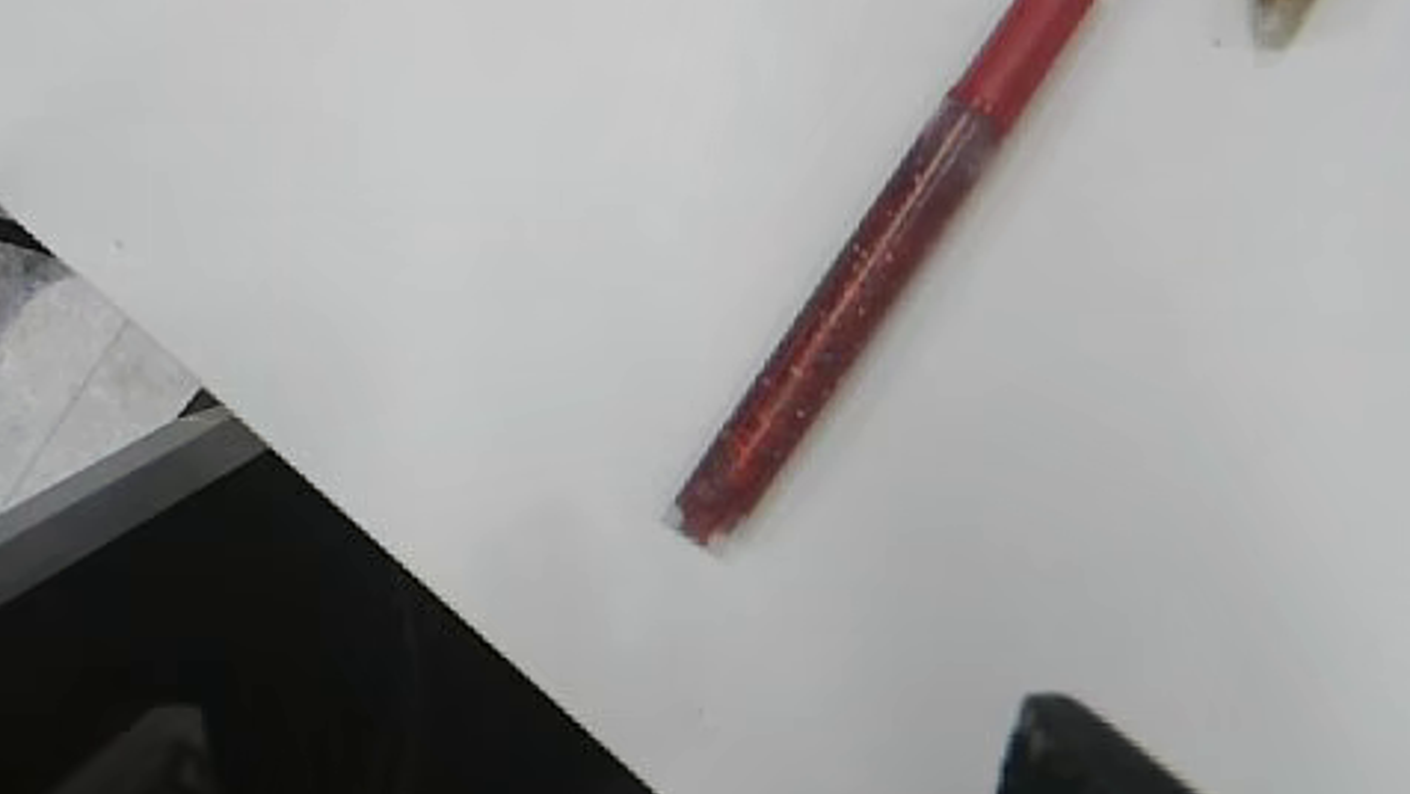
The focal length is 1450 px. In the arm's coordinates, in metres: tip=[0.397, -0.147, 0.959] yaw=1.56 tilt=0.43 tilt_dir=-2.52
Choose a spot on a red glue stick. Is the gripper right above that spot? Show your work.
Red glue stick: at (887, 247)
Where the gripper would land: (812, 495)
Error right in the image: about 0.014 m
Error up in the image: about 0.049 m
Image right, in the arm's axes = (cos(yaw), sin(yaw)) = (cos(1.56), sin(1.56)) = (0.011, 1.000)
Image up, in the arm's axes = (-sin(yaw), cos(yaw)) = (-1.000, 0.011)
Move = error right * image right + error up * image up = 0.014 * (0.011, 1.000) + 0.049 * (-1.000, 0.011) = (-0.049, 0.015) m
New position = tip + move = (0.397, -0.147) + (-0.049, 0.015) = (0.348, -0.132) m
Distance to move = sqrt((-0.049)^2 + 0.015^2) = 0.051 m
Lined up (within 0.02 m)? 0.051 >= 0.02, so no
